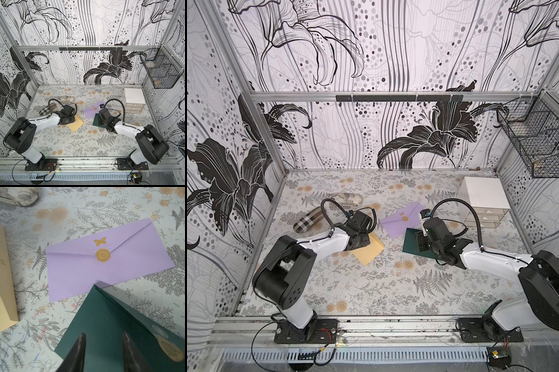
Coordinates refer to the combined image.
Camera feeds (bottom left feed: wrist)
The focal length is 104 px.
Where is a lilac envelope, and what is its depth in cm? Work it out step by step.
Pixel: (101, 270)
Endpoints: (47, 275), (161, 242)
Apparent size = √((161 − 47)² + (275 − 242)²) = 119 px
Real size ≈ 22.1 cm
Depth = focal length × real size ÷ apparent size = 104 × 22.1 ÷ 119 = 19.3 cm
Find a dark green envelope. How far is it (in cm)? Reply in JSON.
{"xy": [109, 323], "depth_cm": 15.6}
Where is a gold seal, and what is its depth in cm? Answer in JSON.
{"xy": [170, 350], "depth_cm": 9.8}
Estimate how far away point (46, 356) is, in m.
0.150
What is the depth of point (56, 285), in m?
0.184
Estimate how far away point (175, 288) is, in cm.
16.5
